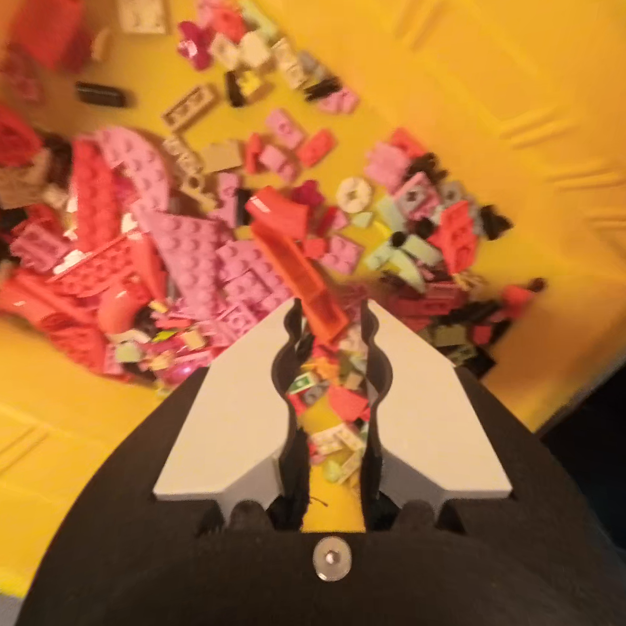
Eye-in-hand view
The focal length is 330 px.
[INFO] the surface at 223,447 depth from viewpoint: 7 cm.
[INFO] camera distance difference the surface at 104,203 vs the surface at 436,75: 5 cm.
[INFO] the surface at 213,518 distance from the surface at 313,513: 15 cm.
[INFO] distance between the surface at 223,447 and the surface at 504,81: 12 cm.
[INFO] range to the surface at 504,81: 9 cm.
